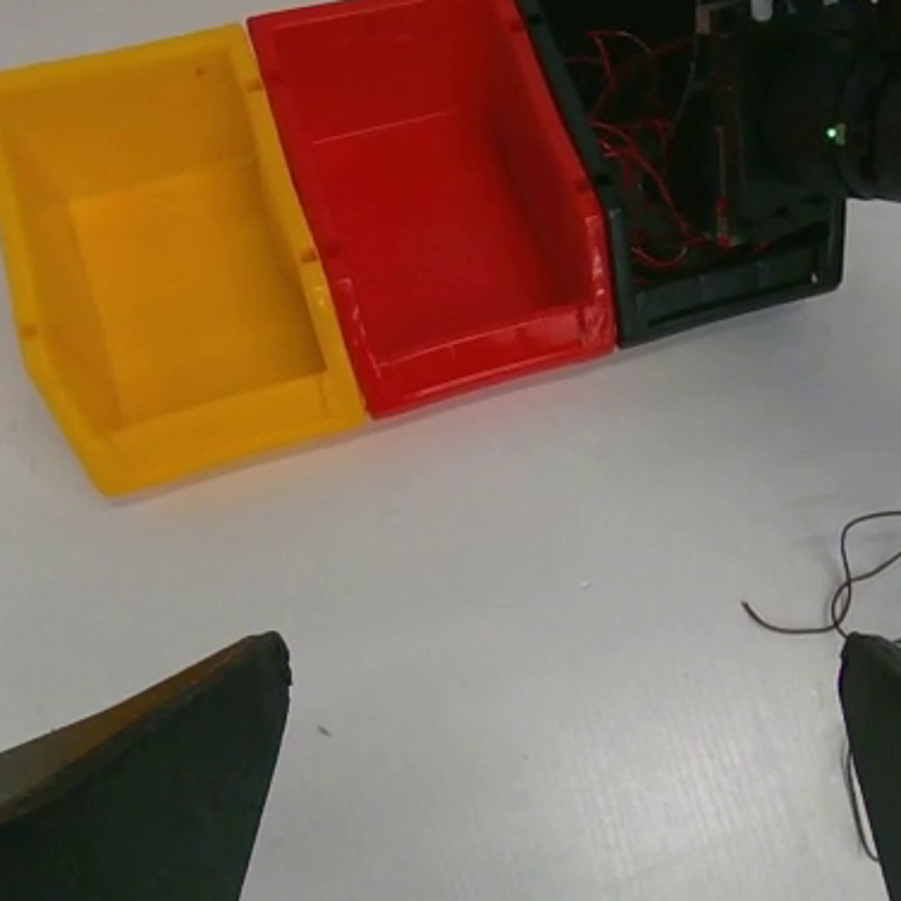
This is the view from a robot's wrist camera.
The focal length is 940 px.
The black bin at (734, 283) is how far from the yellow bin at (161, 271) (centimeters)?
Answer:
27.9 cm
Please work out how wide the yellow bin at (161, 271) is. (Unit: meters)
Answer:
0.120 m
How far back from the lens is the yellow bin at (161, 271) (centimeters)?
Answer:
45.7 cm
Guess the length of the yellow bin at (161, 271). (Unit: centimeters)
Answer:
18.7 cm
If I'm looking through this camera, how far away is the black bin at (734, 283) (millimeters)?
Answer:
444 mm
